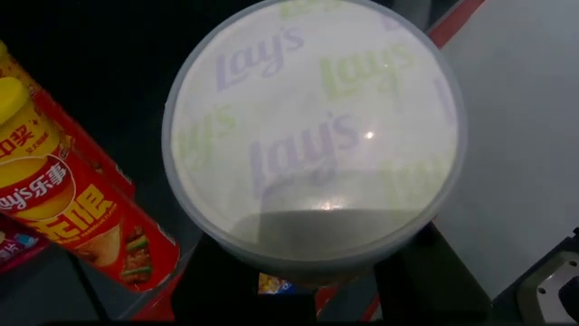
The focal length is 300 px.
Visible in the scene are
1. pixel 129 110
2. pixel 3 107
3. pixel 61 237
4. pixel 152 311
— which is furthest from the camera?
pixel 129 110

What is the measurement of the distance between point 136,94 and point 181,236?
0.959 ft

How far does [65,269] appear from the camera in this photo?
0.337 m

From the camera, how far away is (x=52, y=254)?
35.5 cm

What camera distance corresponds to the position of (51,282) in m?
0.329

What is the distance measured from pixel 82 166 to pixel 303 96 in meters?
0.200

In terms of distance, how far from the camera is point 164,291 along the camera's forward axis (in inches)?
11.41

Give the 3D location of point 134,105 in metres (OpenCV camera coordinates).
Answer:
(-0.263, -0.109, 0.493)

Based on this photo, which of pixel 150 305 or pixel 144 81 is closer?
pixel 150 305

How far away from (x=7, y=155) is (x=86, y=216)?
0.203ft

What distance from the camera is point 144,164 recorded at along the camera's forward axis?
1.393ft

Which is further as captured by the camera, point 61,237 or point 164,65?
point 164,65

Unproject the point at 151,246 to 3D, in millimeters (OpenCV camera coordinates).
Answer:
(-124, 69, 264)

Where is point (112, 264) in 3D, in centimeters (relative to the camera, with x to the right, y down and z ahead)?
(-14.8, 7.9, 24.4)

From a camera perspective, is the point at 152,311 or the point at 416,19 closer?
the point at 152,311

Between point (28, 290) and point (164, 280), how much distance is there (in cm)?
17.5

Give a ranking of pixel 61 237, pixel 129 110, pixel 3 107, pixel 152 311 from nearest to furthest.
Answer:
pixel 3 107 < pixel 61 237 < pixel 152 311 < pixel 129 110

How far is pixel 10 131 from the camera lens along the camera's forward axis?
0.530 feet

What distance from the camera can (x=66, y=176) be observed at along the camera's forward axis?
0.190 meters

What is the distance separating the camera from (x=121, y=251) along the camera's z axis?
240 millimetres

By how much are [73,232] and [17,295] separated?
0.212 m

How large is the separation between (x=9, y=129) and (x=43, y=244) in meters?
0.277

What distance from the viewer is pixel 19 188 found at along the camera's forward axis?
0.174 meters
